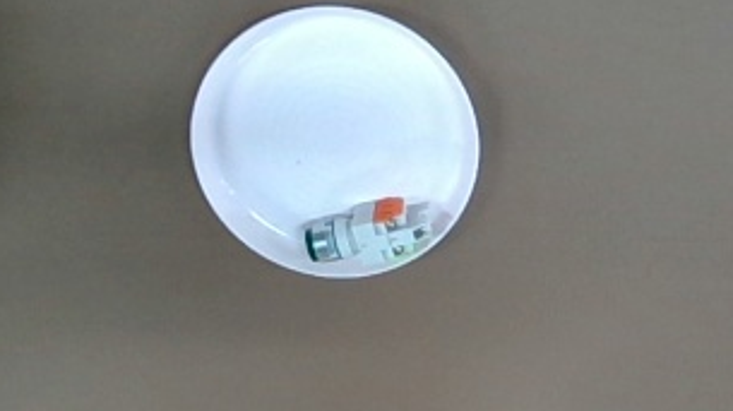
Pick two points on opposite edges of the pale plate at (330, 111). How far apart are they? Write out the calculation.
Physical size: about 18.4 cm
Edges: (191, 143), (479, 143)
Apparent size = 479 - 191 = 288 px
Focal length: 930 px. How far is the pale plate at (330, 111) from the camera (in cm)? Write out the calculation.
Distance from the camera = focal length * physical size / apparent size = 930 * 18.4 / 288 = 59.4 cm
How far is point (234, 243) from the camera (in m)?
0.639
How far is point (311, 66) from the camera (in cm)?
58.8
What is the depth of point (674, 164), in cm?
62.5
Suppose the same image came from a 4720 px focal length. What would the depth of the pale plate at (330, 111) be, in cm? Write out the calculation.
Distance from the camera = focal length * physical size / apparent size = 4720 * 18.4 / 288 = 301.6 cm
